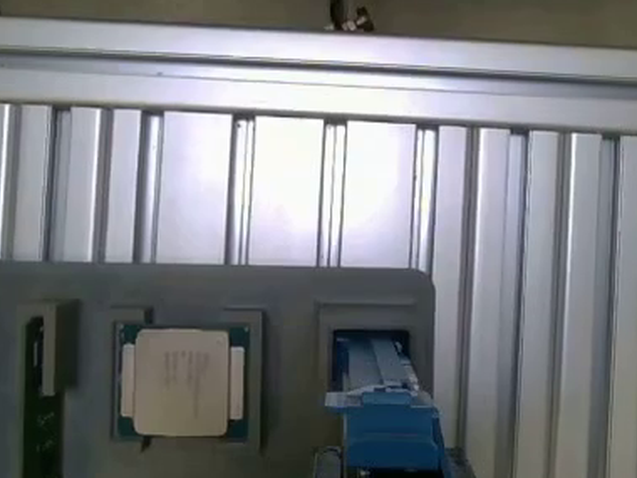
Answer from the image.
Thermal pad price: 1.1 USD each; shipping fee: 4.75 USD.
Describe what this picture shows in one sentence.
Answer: A computer processor sits in a dark grey tray on a ribbed metal surface, with a blue gripper-like part at the lower right.
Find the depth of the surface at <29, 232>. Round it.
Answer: 29 cm
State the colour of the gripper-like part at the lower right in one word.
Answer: Blue
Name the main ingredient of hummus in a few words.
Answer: Chickpeas
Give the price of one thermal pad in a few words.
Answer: 1.1 USD
